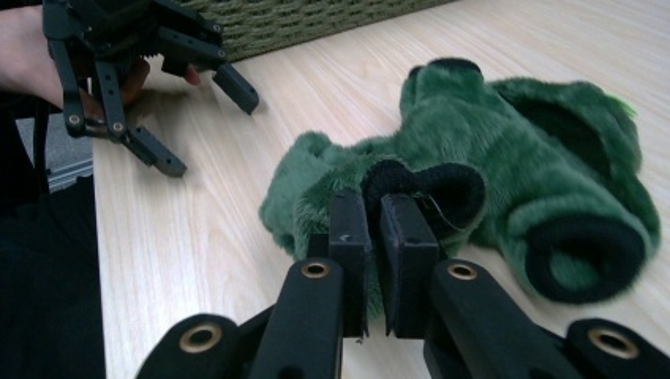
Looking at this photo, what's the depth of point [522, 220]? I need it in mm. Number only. 164
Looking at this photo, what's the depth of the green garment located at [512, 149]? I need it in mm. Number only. 175
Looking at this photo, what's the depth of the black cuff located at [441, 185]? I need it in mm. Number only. 127
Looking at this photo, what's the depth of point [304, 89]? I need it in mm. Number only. 313
